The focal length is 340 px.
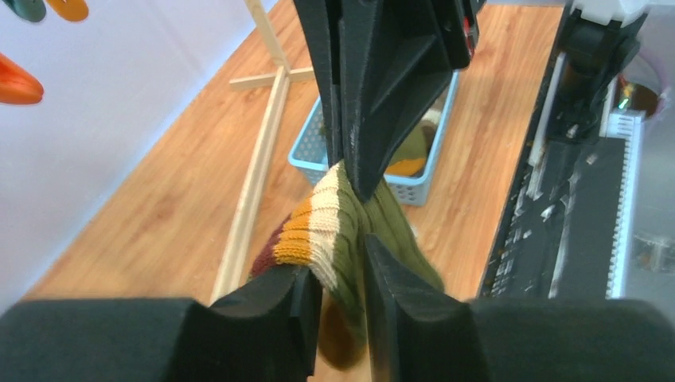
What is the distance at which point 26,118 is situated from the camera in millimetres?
562

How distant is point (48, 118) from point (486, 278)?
2.456 feet

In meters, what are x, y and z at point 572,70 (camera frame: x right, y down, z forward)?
(0.334, -0.181, 0.495)

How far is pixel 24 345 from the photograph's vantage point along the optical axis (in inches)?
1.22

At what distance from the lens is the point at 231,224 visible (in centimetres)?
58.3

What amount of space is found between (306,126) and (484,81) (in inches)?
13.08

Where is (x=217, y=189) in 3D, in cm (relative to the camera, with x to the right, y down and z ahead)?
(-23.2, -0.9, 63.1)

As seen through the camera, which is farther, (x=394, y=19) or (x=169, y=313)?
(x=394, y=19)

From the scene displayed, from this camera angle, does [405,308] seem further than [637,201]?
No

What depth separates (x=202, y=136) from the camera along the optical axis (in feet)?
2.37

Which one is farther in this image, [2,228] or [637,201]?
[2,228]

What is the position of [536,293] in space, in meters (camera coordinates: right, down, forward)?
(0.233, 0.119, 0.412)

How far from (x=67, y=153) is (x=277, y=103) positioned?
39.6cm

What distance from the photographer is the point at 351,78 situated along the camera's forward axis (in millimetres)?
134

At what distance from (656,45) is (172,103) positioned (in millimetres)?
934

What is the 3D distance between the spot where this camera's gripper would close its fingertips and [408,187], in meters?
0.32

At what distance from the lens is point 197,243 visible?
0.58 metres

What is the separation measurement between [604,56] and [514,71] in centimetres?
18.7

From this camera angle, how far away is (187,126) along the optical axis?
75.3cm

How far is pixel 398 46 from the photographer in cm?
15.3

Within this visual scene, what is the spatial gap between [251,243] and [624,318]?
21.74 inches

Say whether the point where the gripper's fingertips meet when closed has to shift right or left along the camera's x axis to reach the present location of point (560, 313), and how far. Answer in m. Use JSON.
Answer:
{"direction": "right", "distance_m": 0.022}

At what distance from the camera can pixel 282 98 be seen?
0.70m

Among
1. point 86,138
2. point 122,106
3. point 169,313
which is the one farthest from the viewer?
point 122,106

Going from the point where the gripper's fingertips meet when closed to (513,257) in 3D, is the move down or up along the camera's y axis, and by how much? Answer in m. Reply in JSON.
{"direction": "down", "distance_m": 0.063}

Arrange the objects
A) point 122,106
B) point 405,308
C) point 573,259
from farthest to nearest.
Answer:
1. point 122,106
2. point 573,259
3. point 405,308

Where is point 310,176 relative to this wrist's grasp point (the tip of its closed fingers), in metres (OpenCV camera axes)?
(-0.049, -0.046, 0.374)
